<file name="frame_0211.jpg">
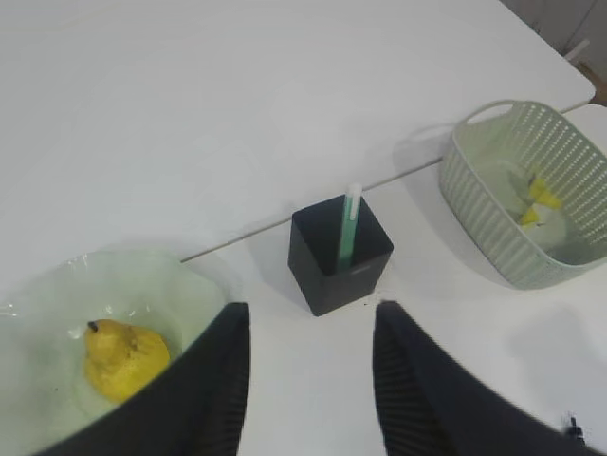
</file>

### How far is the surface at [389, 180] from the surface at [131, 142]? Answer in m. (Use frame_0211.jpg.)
About 0.338m

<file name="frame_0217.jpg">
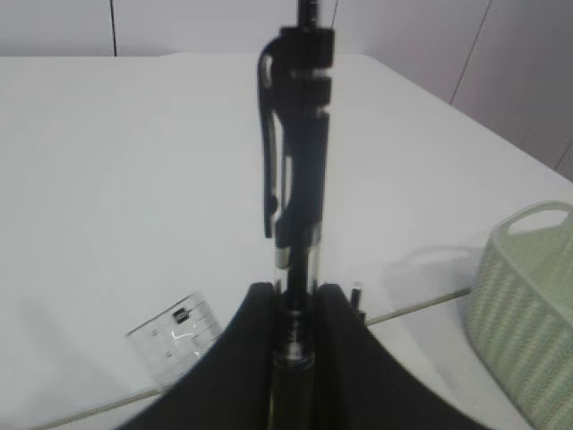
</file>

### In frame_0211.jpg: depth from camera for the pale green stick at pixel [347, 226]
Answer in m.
About 0.439m

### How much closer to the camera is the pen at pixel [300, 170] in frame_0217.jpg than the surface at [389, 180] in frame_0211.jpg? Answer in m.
0.509m

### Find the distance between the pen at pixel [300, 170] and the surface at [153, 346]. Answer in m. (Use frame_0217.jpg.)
About 0.098m

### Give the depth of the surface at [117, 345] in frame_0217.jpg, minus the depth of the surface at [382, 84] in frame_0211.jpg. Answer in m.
-0.407m

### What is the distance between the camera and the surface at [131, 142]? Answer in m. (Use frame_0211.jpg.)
About 0.607m

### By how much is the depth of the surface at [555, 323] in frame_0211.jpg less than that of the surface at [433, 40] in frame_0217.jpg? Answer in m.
0.436m

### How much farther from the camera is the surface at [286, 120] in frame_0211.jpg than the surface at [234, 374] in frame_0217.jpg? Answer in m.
0.570m

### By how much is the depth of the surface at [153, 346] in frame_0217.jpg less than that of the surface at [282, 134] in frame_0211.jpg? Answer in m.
0.476m

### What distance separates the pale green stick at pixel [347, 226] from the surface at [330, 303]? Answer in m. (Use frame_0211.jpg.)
About 0.087m

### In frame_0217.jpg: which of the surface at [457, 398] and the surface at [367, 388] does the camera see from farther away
The surface at [457, 398]

